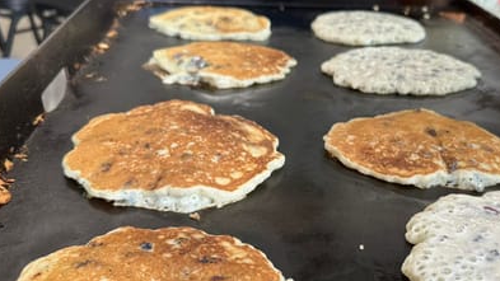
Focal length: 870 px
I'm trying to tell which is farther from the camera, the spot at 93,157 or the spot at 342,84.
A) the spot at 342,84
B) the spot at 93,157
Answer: A)
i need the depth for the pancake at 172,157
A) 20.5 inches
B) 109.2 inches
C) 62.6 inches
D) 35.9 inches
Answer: A)
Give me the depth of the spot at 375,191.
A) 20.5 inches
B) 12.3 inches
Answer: A)
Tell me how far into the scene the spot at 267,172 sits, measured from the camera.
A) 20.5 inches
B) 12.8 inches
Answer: A)
